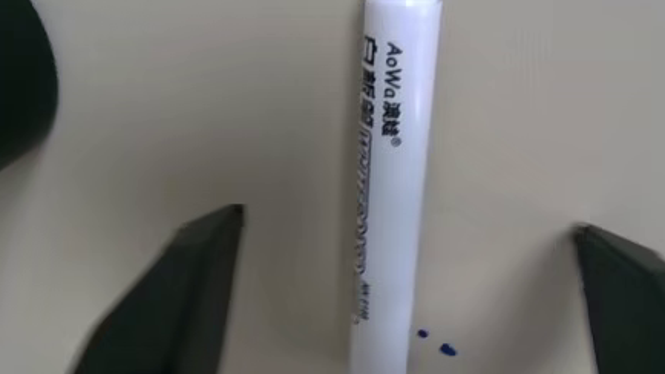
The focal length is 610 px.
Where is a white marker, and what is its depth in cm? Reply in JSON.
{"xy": [403, 6], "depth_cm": 10.6}
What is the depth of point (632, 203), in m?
0.122
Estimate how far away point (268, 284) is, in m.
0.158
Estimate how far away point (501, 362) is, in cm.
15.0
